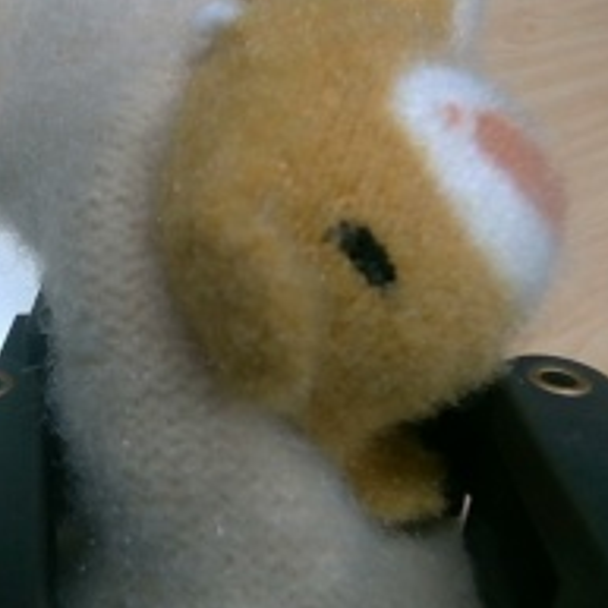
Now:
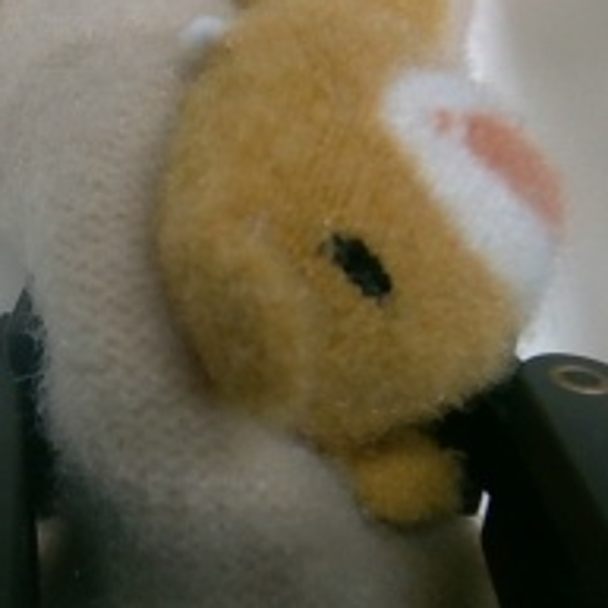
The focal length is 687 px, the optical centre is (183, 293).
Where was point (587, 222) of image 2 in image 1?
hidden
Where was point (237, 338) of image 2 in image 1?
moved
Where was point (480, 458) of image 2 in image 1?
on the gripper
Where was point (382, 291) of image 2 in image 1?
moved
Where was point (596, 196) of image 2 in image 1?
hidden
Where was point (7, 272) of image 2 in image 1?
out of view
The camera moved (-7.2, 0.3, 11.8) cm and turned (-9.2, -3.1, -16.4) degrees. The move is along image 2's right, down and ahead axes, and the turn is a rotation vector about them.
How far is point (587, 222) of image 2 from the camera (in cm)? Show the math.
Same point in image 1: hidden, so can't triangulate
Depth ≈ 15.0 cm
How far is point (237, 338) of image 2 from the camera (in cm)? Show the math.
Same point in image 1: it moved, so can't triangulate
Depth ≈ 6.7 cm
